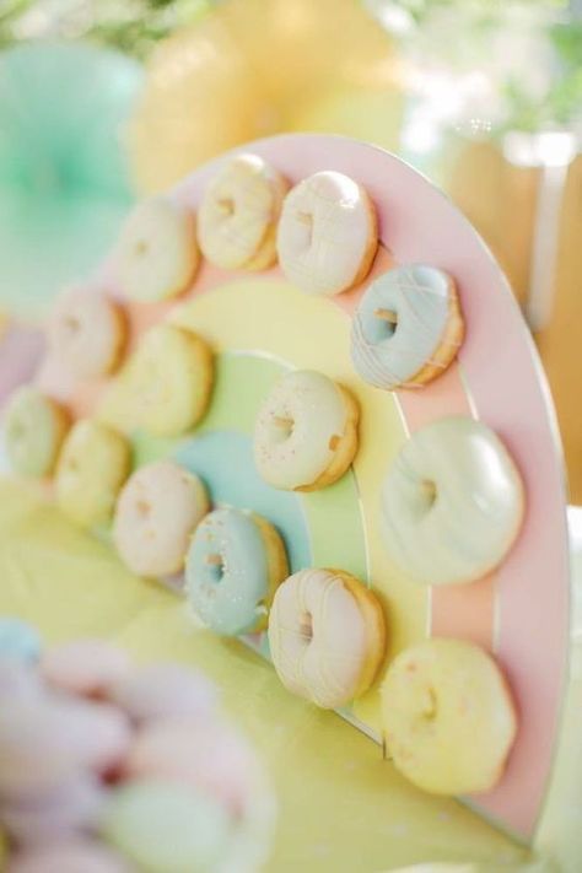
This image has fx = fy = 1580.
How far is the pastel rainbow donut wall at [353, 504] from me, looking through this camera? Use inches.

36.5 inches

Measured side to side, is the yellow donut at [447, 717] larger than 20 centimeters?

No

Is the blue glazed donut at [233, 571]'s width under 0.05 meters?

No

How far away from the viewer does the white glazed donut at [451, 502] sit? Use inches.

31.7 inches

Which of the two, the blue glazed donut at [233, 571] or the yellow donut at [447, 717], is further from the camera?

The blue glazed donut

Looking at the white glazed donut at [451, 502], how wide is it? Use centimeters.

8.7 centimeters

